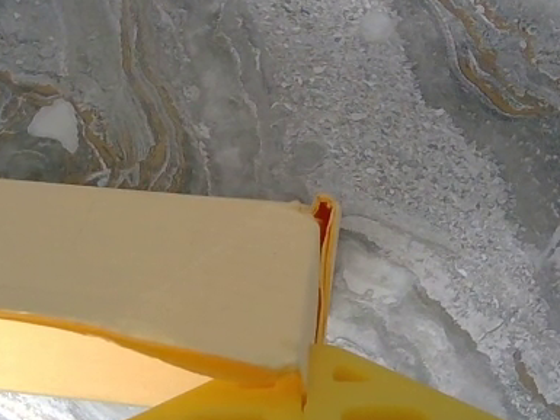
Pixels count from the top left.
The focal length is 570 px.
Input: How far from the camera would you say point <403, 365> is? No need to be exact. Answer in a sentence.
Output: The camera sees point <403, 365> at a depth of 20 cm.
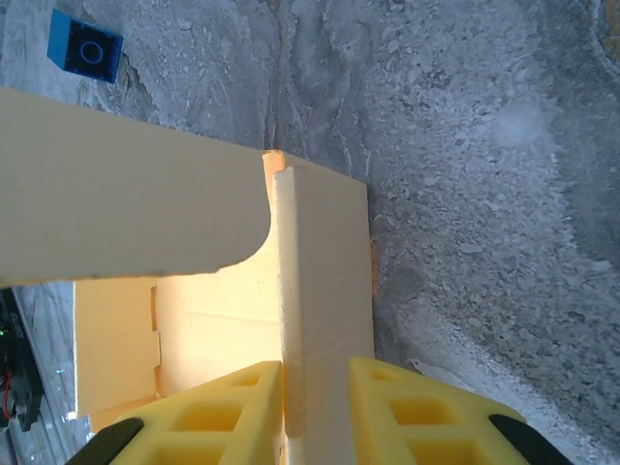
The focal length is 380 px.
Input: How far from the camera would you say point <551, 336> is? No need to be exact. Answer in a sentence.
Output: The camera sees point <551, 336> at a depth of 9 cm.
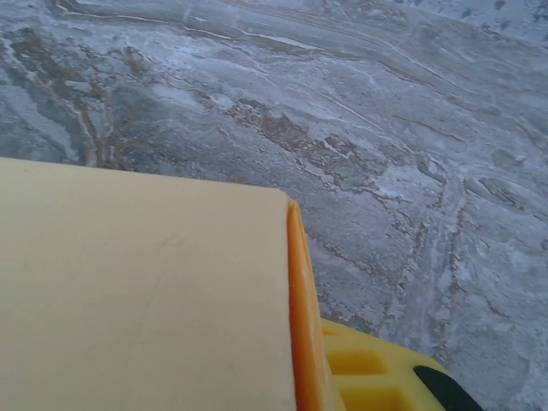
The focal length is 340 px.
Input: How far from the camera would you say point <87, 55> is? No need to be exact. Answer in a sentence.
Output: The camera sees point <87, 55> at a depth of 23 cm.
